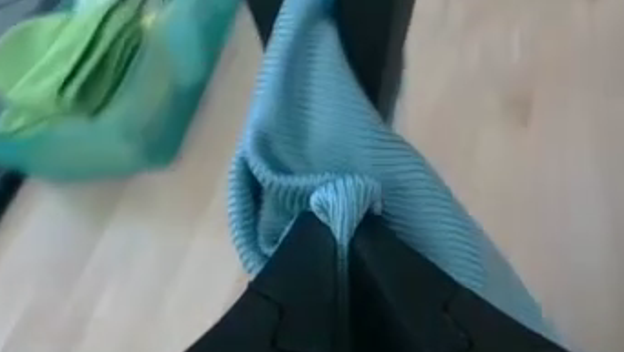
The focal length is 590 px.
Kindly provide the distance between the spot at pixel (90, 42) and the spot at pixel (31, 256).
Options: 17.6 cm | 30.8 cm
17.6 cm
How far away from the viewer does the spot at pixel (90, 42) sit?
Options: 24.6 cm | 39.6 cm
39.6 cm
Straight-line distance, the spot at pixel (66, 250) to the spot at pixel (528, 254)?
Options: 32.5 cm | 67.3 cm | 15.7 cm | 7.6 cm
32.5 cm
